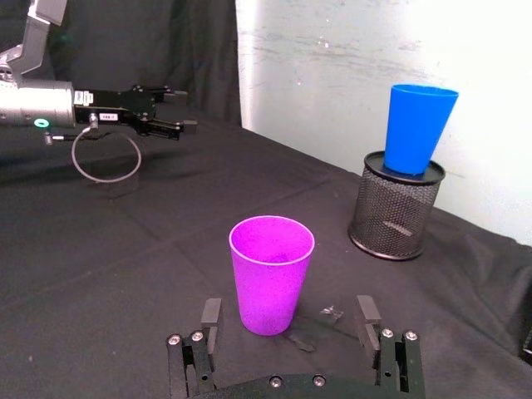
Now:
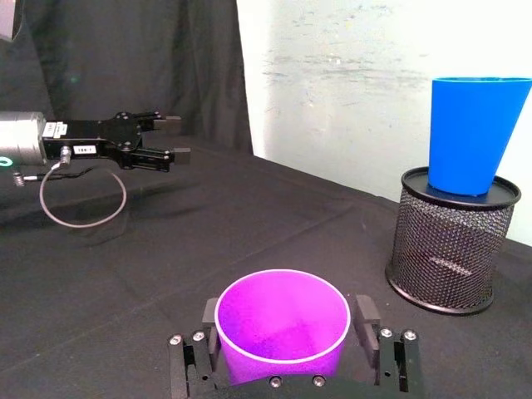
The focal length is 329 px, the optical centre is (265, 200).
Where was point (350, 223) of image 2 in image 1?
[325, 192]
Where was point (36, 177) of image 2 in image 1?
[62, 137]
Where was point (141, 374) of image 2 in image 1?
[169, 288]
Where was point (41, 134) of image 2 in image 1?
[73, 101]
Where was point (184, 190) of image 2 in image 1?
[184, 156]
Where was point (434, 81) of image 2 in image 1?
[392, 89]
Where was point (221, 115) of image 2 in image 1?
[213, 86]
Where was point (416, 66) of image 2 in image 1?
[395, 57]
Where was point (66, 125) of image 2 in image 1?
[92, 95]
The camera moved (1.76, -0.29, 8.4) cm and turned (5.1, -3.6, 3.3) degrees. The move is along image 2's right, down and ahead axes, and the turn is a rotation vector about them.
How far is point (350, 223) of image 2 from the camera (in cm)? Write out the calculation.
Match in image 1: (325, 192)
Lens distortion: small
Corrected for the turn = (325, 192) rotated by (-5.1, 3.6, -3.3) degrees = (347, 217)
Disparity in y = 217 - 223 = -6 px, too small to triangulate
Depth ~ 40.6 cm
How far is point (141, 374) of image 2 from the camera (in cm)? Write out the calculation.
Match in image 1: (169, 288)
Lens distortion: small
Corrected for the turn = (169, 288) rotated by (-5.1, 3.6, -3.3) degrees = (195, 323)
Disparity in x = 195 - 141 = 54 px
Pixels from centre = 195 - 265 = -70 px
Depth = (focal length * move right - pixels from centre * move ahead) / disparity = (329 * 1.76 - (-70) * 8.4) / 54 = (579.04 - (-588)) / 54 = 1167.04 / 54 = 21.6 cm
